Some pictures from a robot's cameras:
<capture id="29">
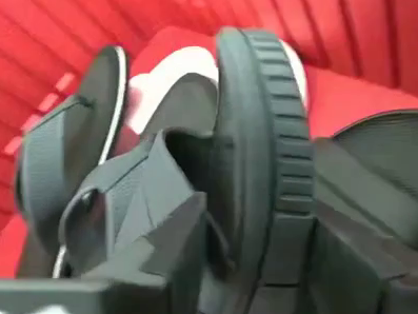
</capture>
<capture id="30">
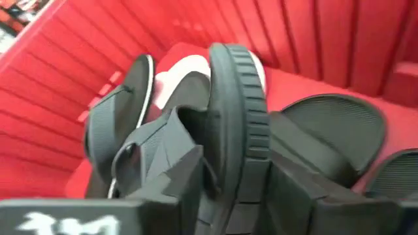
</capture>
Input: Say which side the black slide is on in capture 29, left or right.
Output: Right.
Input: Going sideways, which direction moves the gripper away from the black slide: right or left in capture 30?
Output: Left.
